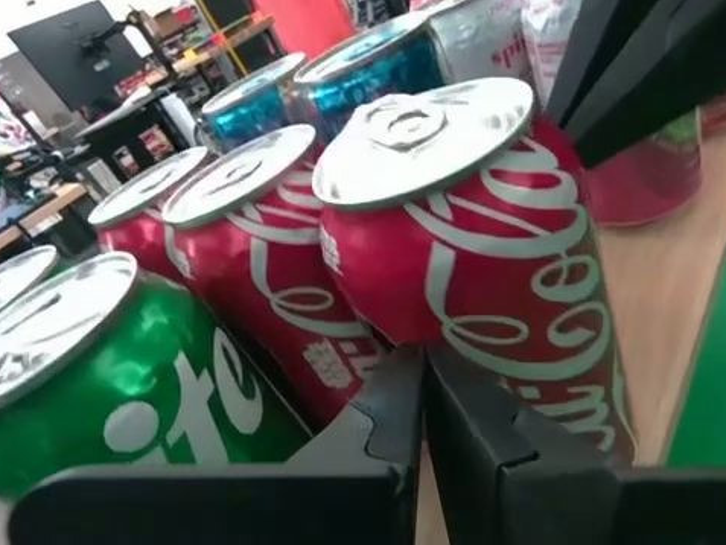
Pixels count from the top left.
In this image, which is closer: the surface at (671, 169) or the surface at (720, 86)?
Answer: The surface at (720, 86).
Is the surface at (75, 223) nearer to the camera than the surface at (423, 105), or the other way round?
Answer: The surface at (423, 105).
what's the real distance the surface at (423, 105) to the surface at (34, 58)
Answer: 2978 mm.
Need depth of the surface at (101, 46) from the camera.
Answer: 2768 mm.
